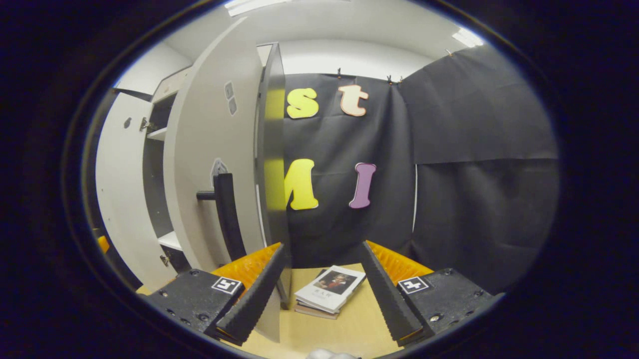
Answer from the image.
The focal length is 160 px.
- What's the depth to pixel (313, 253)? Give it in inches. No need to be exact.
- Looks like 37 inches.
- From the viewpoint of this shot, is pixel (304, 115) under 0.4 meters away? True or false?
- false
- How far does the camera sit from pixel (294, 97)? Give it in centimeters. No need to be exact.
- It's 88 centimeters away.
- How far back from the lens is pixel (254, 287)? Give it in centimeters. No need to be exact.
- It's roughly 7 centimeters from the lens.
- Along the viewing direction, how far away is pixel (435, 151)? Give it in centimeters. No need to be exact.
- Its depth is about 67 centimeters.
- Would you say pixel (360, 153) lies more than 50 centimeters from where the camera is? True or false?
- true
